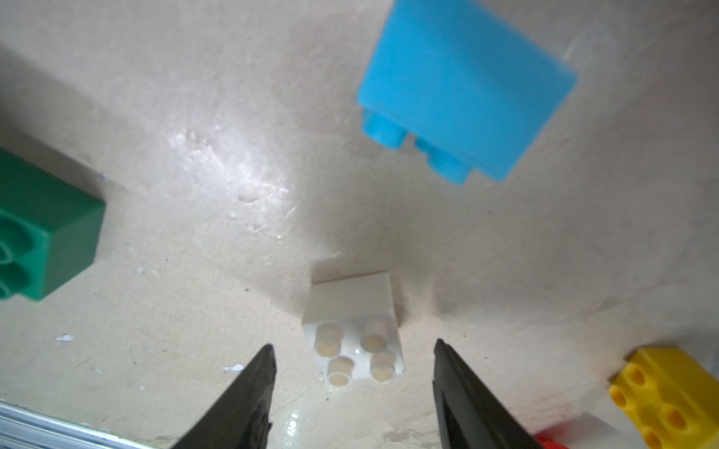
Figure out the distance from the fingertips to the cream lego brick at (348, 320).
Around 0.023 metres

